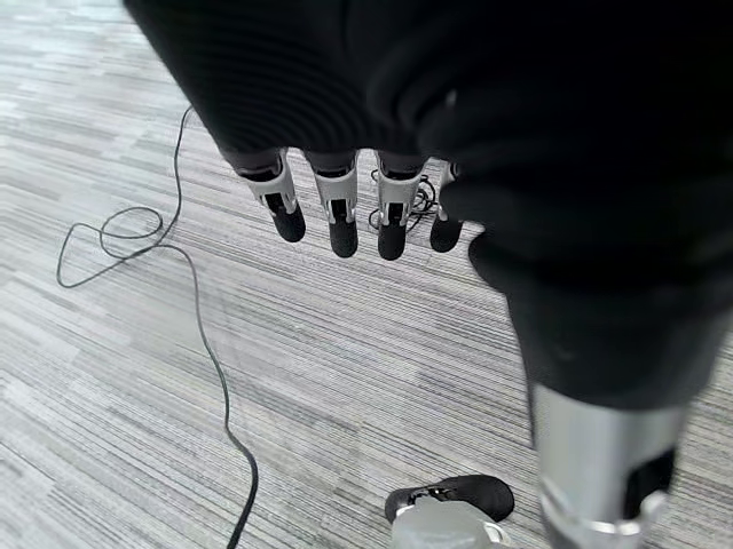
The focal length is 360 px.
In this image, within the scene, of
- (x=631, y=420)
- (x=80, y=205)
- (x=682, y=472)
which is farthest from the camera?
(x=80, y=205)

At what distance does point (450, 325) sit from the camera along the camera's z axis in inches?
24.65

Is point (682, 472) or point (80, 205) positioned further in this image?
point (80, 205)

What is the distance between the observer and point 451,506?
34.8 cm

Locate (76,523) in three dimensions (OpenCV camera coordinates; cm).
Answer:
(-46.9, 35.8, 55.8)

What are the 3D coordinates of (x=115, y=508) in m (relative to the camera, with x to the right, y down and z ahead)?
(-0.407, 0.334, 0.561)

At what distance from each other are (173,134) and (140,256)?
0.390 metres

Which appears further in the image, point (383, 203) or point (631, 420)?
point (383, 203)

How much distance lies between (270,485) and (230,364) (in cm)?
21.8

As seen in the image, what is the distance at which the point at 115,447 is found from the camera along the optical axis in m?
0.599

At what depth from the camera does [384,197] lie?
15.3cm

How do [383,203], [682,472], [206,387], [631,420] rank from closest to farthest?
1. [631,420]
2. [383,203]
3. [682,472]
4. [206,387]

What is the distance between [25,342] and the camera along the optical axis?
2.330 feet

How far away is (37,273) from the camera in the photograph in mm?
797

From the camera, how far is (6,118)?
3.603 ft

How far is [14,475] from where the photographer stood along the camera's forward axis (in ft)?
1.962

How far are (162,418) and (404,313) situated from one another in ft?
1.487

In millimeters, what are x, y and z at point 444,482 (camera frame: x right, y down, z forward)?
(103, 274, 526)

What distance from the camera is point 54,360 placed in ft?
2.247

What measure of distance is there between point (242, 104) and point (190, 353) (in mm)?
705

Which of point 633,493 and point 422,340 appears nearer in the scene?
point 633,493

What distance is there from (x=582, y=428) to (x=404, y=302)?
0.587 m

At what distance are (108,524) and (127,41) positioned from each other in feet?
4.781
